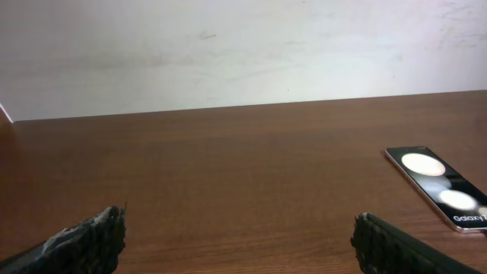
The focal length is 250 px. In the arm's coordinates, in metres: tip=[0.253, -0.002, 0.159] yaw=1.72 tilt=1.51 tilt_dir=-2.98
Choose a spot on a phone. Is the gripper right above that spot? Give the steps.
Phone: pixel (453, 196)
Where the gripper would land: below the image
Error right in the image: about 0.262 m
Error up in the image: about 0.174 m
Image right, in the arm's axes = (cos(yaw), sin(yaw)) = (cos(1.72), sin(1.72)) = (-0.149, 0.989)
Image up, in the arm's axes = (-sin(yaw), cos(yaw)) = (-0.989, -0.149)
Move = error right * image right + error up * image up = 0.262 * (-0.149, 0.989) + 0.174 * (-0.989, -0.149) = (-0.211, 0.233) m
Goal = tip + move = (0.253, -0.002) + (-0.211, 0.233) = (0.042, 0.231) m
Distance to move = sqrt((-0.211)^2 + 0.233^2) = 0.314 m
Lined up (within 0.02 m)? 0.314 >= 0.02, so no
